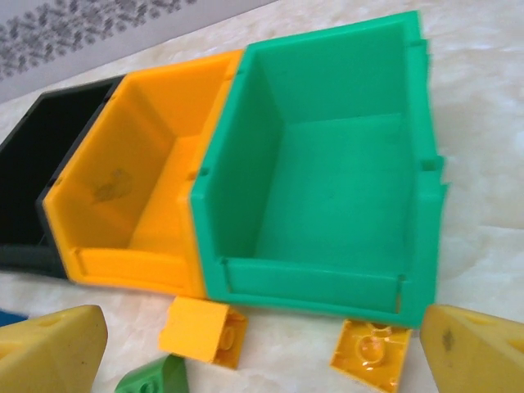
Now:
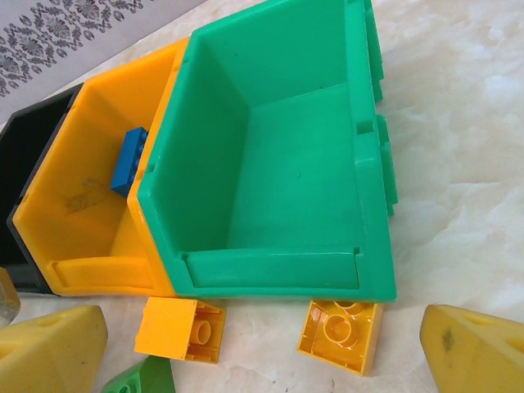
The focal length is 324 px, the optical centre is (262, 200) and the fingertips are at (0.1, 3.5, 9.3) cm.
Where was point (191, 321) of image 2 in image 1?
[221, 325]
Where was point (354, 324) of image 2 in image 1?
[387, 347]
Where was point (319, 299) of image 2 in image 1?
[354, 318]
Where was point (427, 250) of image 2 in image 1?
[454, 285]
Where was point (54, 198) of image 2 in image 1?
[85, 185]
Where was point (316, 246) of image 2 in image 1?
[360, 268]
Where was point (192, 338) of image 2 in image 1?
[220, 342]
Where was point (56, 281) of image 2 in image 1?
[76, 267]
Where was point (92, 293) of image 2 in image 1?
[112, 285]
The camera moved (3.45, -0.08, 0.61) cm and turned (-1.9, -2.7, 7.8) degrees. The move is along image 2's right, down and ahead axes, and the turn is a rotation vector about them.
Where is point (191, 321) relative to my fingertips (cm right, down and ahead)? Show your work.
Match in image 1: (221, 325)
Lens distortion: small
Without the rotation = (221, 325) rotated by (1.9, 2.7, -7.8) degrees = (253, 316)
Shift in x = 253 - 191 = 62 px
Pixels from centre = 253 - 262 = -9 px
Depth = (focal length * move right - pixels from centre * move ahead) / shift = (324 * 3.45 - (-9) * 0.61) / 62 = (1117.8 - (-5.49)) / 62 = 1123.29 / 62 = 18.1 cm
Right of the camera = (x - centre x) * depth / focal length = (191 - 262) * 18.1 / 324 = -4.0 cm
Down from the camera = (y - centre y) * depth / focal length = (321 - 200) * 18.1 / 324 = 6.8 cm
Offset = (right, down, depth) - fingertips = (-4.0, 6.8, 18.1) - (0.1, 3.5, 9.3) = (-4.1, 3.3, 8.8) cm
If I closed now, would that point be between the fingertips? no
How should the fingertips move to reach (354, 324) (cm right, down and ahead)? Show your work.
Match in image 1: (387, 347)
Lens distortion: small
Without the rotation = (387, 347) rotated by (1.9, 2.7, -7.8) degrees = (421, 318)
Shift in x = 421 - 354 = 67 px
Pixels from centre = 421 - 262 = 159 px
Depth = (focal length * move right - pixels from centre * move ahead) / shift = (324 * 3.45 - 159 * 0.61) / 67 = (1117.8 - 96.99) / 67 = 1020.81 / 67 = 15.2 cm
Right of the camera = (x - centre x) * depth / focal length = (354 - 262) * 15.2 / 324 = 4.3 cm
Down from the camera = (y - centre y) * depth / focal length = (324 - 200) * 15.2 / 324 = 5.8 cm
Offset = (right, down, depth) - fingertips = (4.3, 5.8, 15.2) - (0.1, 3.5, 9.3) = (4.2, 2.3, 5.9) cm
If I closed now, would that point be between the fingertips? no
